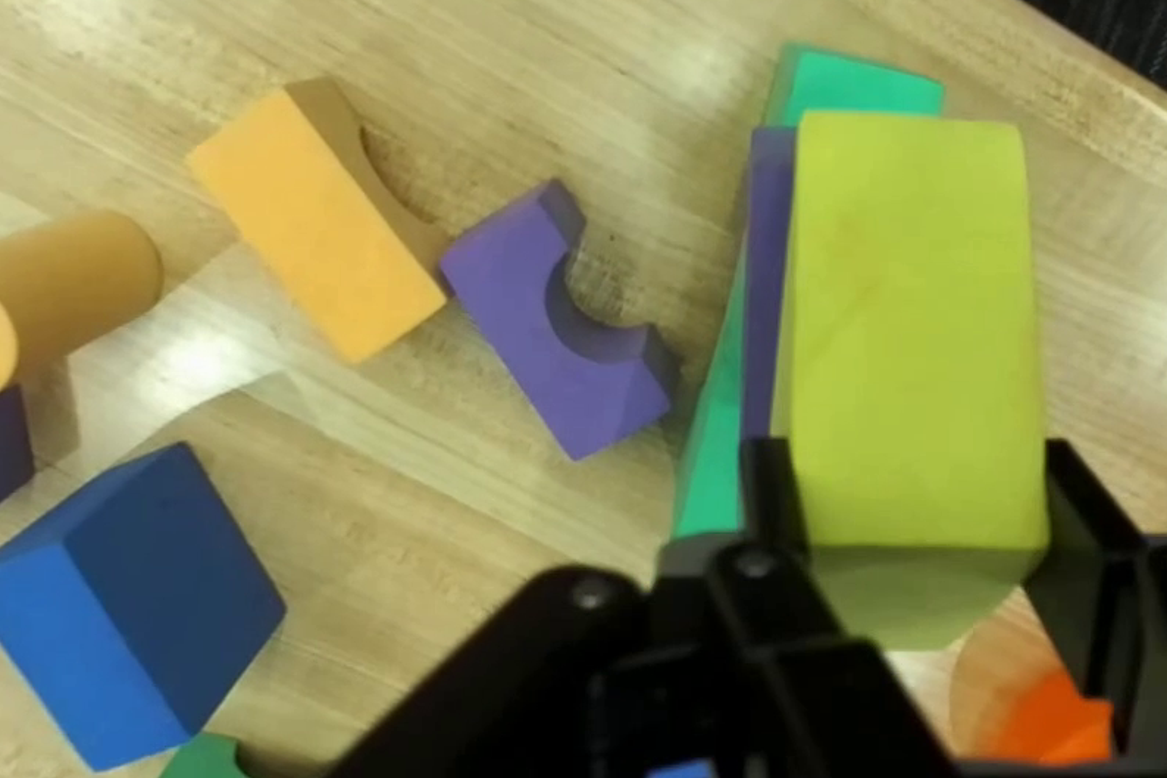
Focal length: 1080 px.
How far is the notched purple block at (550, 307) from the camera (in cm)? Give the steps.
Real size ≈ 7.8 cm
Edge pixels: (493, 215), (631, 435)
Size in pixels = √((631 − 493)² + (435 − 215)²) = 260 px
Depth = focal length × real size / size in pixels = 1080 × 7.8 / 260 = 32.4 cm
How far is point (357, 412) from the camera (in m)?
0.374
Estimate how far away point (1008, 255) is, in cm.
16.8
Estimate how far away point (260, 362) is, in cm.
36.9
